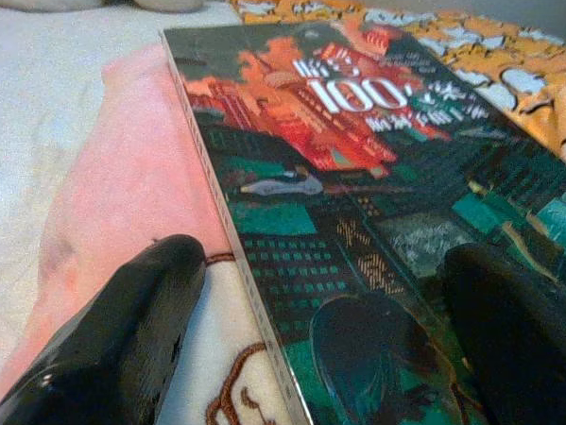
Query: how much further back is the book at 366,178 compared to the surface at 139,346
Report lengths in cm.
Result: 7.0
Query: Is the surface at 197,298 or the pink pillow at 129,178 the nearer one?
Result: surface at 197,298
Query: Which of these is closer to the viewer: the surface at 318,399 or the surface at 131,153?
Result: surface at 318,399
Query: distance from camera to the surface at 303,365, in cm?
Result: 8.4
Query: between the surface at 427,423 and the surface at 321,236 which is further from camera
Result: surface at 321,236
